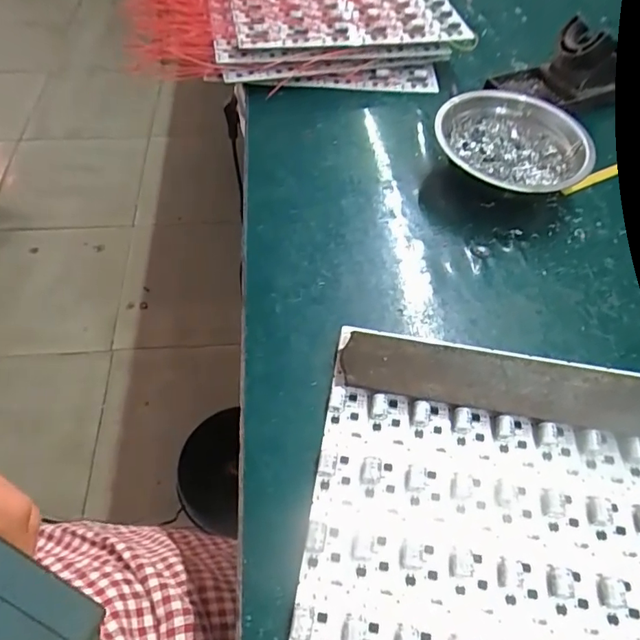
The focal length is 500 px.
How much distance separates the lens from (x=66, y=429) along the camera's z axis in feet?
3.470

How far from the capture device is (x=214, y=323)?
118.3 cm

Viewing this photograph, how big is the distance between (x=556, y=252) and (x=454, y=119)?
5.71 inches

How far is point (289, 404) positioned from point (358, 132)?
0.283 metres

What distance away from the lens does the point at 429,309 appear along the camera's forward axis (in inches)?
13.88

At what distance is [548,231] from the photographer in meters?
0.397

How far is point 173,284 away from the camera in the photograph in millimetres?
1253

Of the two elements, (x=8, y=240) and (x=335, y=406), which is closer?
(x=335, y=406)

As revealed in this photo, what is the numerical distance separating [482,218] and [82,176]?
1.543 m

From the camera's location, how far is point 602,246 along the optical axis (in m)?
0.390

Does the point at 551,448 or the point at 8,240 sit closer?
the point at 551,448

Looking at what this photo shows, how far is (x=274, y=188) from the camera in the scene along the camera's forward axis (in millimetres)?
415

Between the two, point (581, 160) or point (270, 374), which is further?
point (581, 160)

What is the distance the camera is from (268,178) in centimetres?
42.4

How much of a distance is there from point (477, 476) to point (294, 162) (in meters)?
0.292

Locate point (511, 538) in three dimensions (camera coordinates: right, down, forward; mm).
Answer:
(103, 118, 268)

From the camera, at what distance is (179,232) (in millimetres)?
1350

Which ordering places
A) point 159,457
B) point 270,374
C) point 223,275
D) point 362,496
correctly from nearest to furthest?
point 362,496
point 270,374
point 159,457
point 223,275

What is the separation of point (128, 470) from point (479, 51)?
0.959 metres

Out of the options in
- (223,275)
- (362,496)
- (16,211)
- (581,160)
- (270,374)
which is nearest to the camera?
(362,496)

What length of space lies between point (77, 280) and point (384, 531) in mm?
1248

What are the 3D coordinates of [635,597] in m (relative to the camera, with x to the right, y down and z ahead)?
(0.161, 0.142, 0.254)

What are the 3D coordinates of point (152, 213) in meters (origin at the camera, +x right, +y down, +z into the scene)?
(-0.472, -0.298, 1.396)
